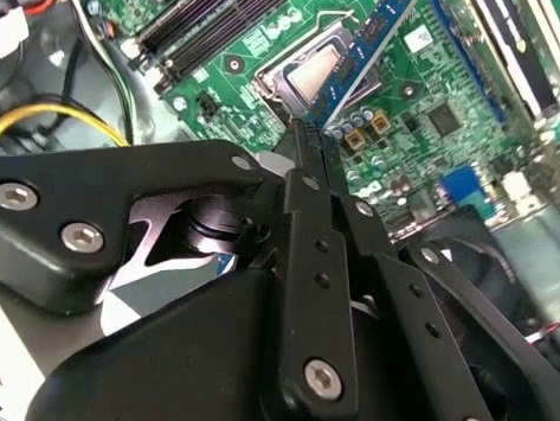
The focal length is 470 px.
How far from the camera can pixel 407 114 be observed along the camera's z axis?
290 mm

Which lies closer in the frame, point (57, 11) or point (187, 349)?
point (187, 349)

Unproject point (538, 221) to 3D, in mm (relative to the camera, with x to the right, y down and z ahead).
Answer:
(149, 6, 272)

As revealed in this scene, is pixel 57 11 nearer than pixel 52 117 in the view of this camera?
Yes

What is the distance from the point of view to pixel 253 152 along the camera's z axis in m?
0.31

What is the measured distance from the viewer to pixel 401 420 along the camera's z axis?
2.99 inches

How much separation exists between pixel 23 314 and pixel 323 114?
0.13 m

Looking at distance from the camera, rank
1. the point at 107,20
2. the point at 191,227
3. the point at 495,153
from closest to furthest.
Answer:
the point at 191,227 < the point at 107,20 < the point at 495,153

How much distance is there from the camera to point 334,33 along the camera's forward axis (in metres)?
0.26

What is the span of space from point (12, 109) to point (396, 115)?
0.25 meters

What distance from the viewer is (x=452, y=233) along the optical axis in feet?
0.86

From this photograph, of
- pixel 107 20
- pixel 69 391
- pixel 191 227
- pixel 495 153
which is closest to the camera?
pixel 69 391

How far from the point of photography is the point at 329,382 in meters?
0.07

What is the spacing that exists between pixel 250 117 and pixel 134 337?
240 mm

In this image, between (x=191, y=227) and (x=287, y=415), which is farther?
(x=191, y=227)

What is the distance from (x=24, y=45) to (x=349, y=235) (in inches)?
10.32

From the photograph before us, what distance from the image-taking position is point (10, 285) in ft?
0.24

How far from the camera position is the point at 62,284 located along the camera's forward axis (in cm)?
7.0

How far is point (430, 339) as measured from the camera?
86mm

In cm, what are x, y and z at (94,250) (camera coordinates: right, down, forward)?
(-2.9, 0.6, 7.3)

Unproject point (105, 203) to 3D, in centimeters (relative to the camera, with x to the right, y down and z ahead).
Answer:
(-3.1, -0.1, 8.3)

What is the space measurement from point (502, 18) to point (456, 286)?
0.431ft

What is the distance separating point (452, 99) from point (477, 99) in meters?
0.01
